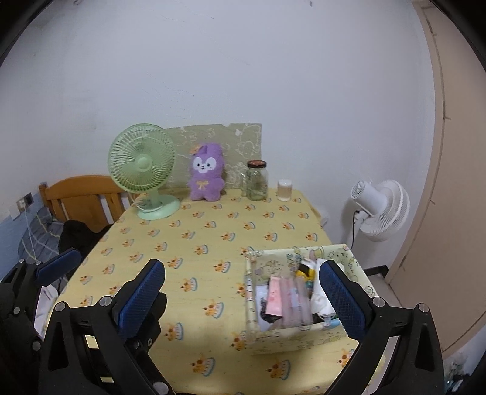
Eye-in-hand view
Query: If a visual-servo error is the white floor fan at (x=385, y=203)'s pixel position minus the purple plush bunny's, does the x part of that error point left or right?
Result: Right.
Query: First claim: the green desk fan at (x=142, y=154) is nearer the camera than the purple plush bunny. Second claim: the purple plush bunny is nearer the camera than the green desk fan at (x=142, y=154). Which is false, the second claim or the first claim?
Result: The second claim.
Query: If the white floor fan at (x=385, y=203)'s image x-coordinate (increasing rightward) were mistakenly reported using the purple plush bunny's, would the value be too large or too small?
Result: Too small.
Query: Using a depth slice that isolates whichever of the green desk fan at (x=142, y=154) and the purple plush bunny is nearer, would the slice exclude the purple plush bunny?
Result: Yes.
